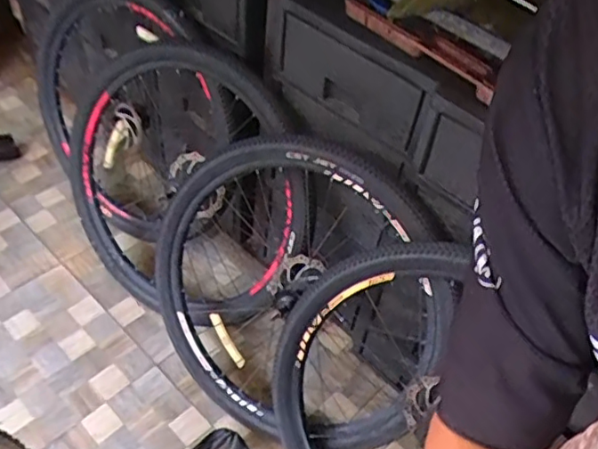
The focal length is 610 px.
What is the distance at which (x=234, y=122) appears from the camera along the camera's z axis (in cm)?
125.9

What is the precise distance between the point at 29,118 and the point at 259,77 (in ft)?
3.745

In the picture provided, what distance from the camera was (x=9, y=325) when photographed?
4.721 ft

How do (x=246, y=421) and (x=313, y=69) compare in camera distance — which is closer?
(x=313, y=69)

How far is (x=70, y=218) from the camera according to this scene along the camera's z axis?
1.735m

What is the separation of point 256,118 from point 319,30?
0.256 m

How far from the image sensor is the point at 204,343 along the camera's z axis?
1345 mm

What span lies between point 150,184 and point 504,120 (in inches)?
66.24

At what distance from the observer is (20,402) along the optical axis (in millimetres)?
1317

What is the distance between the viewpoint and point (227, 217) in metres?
1.537

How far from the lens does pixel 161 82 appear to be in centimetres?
141.7

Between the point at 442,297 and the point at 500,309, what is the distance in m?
0.691

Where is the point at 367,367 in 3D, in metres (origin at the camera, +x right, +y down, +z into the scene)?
(0.160, 0.335, 1.433)

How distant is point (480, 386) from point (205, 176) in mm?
861

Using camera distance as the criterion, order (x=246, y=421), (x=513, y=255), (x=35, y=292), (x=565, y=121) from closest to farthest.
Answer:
(x=565, y=121) < (x=513, y=255) < (x=246, y=421) < (x=35, y=292)

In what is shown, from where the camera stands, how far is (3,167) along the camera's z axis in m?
1.832

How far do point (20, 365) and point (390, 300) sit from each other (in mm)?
840

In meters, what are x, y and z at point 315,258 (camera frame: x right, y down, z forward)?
(0.031, 0.065, 1.151)

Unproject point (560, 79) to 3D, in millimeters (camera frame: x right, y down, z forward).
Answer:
(109, -60, 253)

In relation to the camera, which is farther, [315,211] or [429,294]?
[315,211]

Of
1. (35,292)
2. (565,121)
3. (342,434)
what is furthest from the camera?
(35,292)

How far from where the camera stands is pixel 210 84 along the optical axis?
1.291 m

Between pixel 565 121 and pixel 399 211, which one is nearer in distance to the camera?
pixel 565 121
